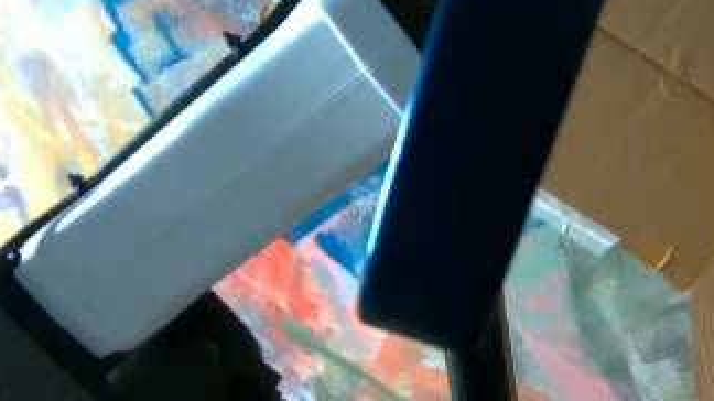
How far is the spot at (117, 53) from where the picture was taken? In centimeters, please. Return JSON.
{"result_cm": 99.9}
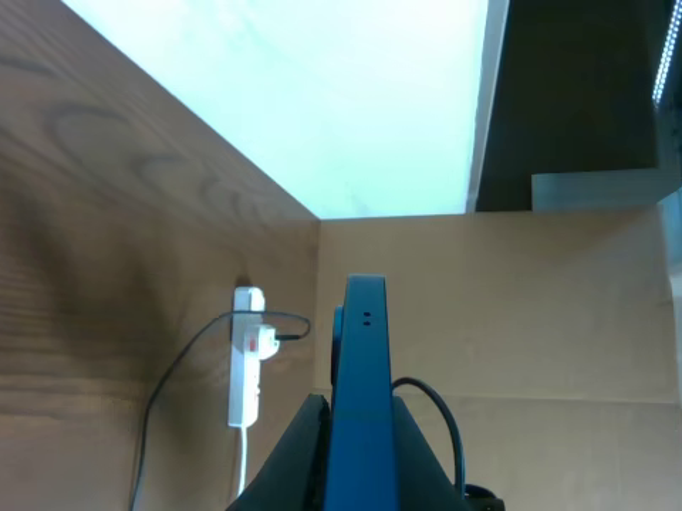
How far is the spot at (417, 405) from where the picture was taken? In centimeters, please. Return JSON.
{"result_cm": 101.9}
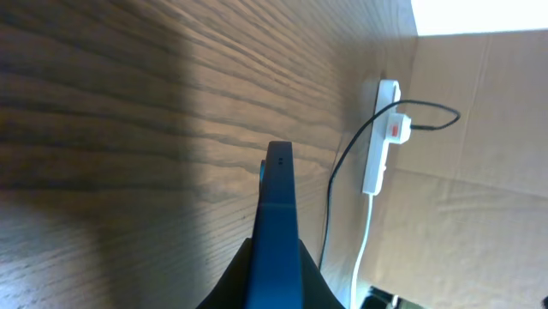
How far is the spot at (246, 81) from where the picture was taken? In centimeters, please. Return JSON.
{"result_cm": 16.9}
